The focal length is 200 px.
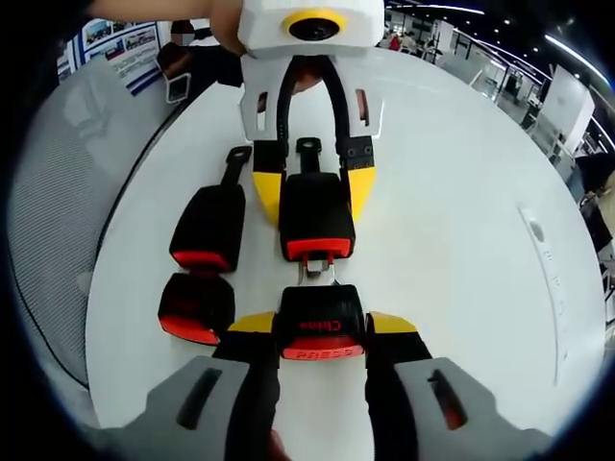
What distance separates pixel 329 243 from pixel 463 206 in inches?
6.80

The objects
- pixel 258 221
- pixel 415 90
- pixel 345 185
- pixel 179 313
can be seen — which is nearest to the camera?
pixel 179 313

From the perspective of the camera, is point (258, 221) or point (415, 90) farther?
point (415, 90)

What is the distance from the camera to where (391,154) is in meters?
0.23

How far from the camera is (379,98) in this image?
0.11 meters

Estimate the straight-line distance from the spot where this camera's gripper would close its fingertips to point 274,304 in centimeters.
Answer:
3.4

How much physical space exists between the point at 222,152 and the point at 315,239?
7.34 inches

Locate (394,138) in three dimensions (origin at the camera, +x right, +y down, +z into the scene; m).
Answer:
(0.112, -0.126, 0.248)

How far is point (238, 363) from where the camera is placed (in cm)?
5.9

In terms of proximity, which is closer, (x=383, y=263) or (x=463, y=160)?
(x=383, y=263)

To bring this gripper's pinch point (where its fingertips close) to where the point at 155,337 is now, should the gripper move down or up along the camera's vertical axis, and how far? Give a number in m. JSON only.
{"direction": "down", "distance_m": 0.026}

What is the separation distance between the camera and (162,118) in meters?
1.30

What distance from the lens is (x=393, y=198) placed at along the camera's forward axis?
188 mm

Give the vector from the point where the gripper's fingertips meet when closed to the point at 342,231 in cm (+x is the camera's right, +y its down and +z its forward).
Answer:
(1.5, -6.0, 0.7)

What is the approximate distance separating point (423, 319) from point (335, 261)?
0.08 metres

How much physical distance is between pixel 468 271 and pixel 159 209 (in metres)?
0.32

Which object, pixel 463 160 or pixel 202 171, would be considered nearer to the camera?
pixel 202 171

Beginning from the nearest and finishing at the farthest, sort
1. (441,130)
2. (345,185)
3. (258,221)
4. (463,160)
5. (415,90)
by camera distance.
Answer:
1. (345,185)
2. (258,221)
3. (463,160)
4. (441,130)
5. (415,90)

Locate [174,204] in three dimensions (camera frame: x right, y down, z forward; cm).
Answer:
(-15.1, -2.7, 18.3)

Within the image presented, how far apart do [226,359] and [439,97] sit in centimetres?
66.0

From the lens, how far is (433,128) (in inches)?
10.97

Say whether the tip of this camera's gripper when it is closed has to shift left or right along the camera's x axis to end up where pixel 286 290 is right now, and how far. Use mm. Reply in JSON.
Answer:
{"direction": "left", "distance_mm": 21}

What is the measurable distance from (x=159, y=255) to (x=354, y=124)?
0.20m

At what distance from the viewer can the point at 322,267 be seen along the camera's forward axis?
0.454ft

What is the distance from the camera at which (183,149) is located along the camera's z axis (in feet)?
0.79

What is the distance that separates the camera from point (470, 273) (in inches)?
5.66

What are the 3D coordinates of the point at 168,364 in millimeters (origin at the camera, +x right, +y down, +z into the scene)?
(-111, 104, 100)
